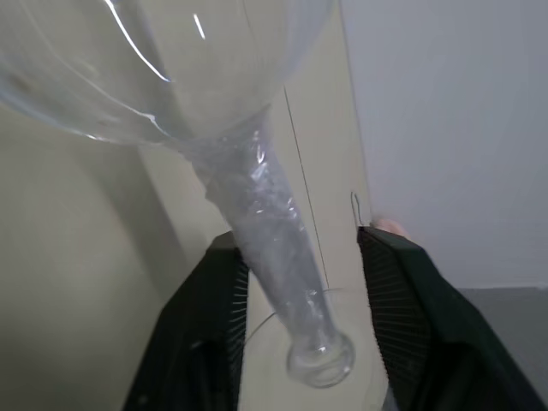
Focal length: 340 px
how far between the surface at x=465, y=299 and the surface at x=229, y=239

5.2 centimeters

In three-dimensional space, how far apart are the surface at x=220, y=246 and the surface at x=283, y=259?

1.9 centimeters

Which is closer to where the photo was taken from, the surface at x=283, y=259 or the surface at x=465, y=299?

The surface at x=465, y=299

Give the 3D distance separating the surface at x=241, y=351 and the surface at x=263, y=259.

2.2 centimeters

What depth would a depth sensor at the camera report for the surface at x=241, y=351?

7.3 centimeters

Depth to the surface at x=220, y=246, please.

7.9 centimeters

